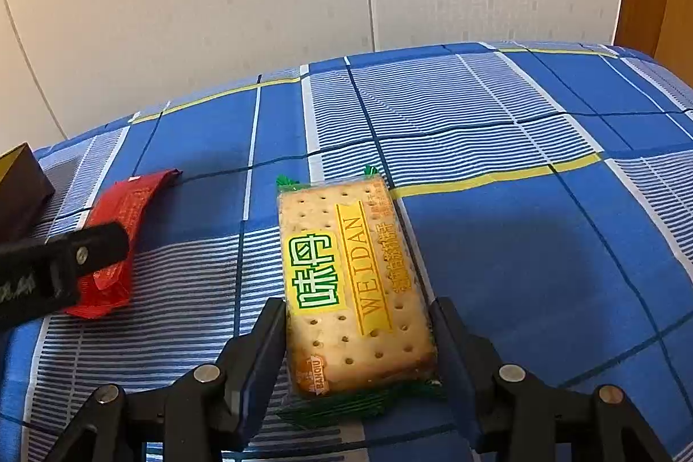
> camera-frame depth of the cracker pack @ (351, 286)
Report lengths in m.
Maybe 0.12 m.
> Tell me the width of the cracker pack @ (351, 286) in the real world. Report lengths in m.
Somewhere near 0.05 m.
